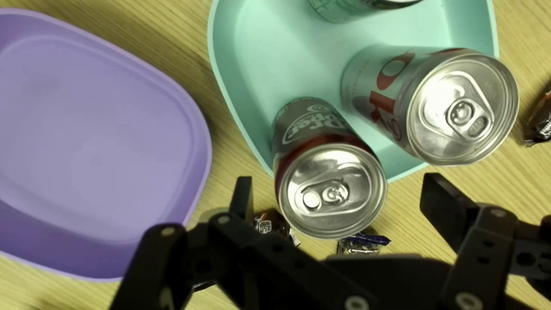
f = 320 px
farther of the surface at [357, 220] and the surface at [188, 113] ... the surface at [188, 113]
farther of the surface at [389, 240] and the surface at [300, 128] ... the surface at [389, 240]
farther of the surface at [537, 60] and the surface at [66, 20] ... the surface at [537, 60]
